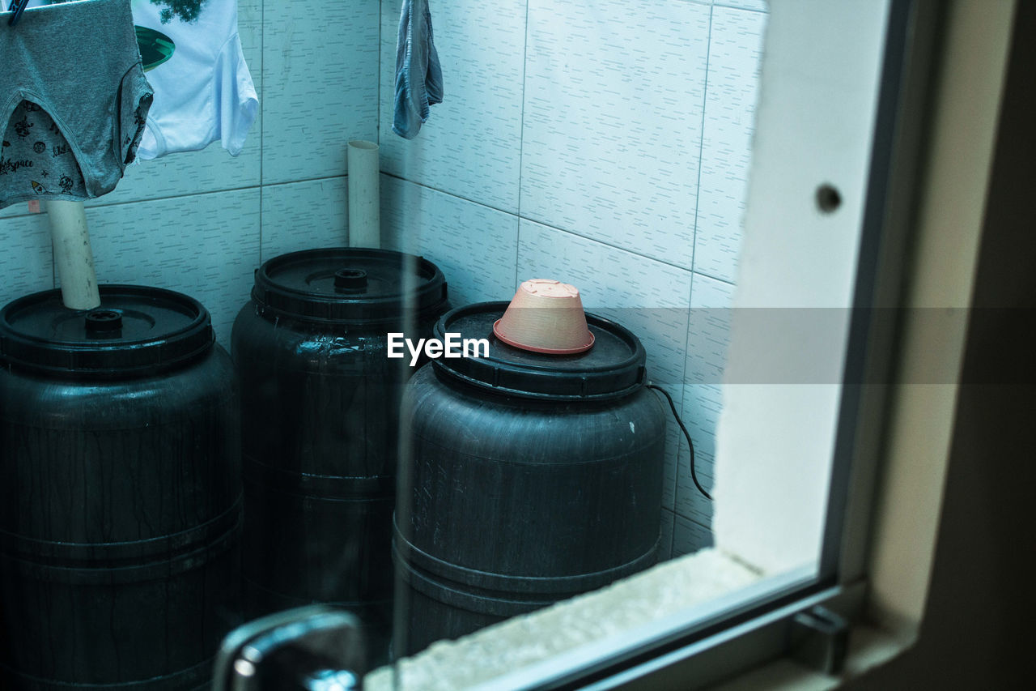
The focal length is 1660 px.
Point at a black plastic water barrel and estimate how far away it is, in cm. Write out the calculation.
Location: (328, 425)
Opposite edges: (309, 603), (340, 248)
Size in pixels = √((340 − 309)² + (603 − 248)²) = 356 px
Real size ≈ 80.1 cm
Distance = focal length × real size / size in pixels = 1660 × 80.1 / 356 = 373.5 cm
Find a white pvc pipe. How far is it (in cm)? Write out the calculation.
Location: (363, 194)
Opposite edges: (362, 139), (366, 246)
Size in pixels = √((366 − 362)² + (246 − 139)²) = 107 px
Real size ≈ 27.0 cm
Distance = focal length × real size / size in pixels = 1660 × 27.0 / 107 = 418.9 cm
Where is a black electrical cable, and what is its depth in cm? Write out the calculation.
Location: (686, 435)
Opposite edges: (660, 386), (709, 500)
Size in pixels = √((709 − 660)² + (500 − 386)²) = 124 px
Real size ≈ 26.2 cm
Distance = focal length × real size / size in pixels = 1660 × 26.2 / 124 = 350.7 cm
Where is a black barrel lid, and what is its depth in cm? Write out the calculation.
Location: (542, 368)
Opposite edges: (436, 337), (643, 373)
Size in pixels = √((643 − 436)² + (373 − 337)²) = 210 px
Real size ≈ 41.2 cm
Distance = focal length × real size / size in pixels = 1660 × 41.2 / 210 = 325.7 cm
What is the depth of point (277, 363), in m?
3.676
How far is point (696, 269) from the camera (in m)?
3.452
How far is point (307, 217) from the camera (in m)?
4.239
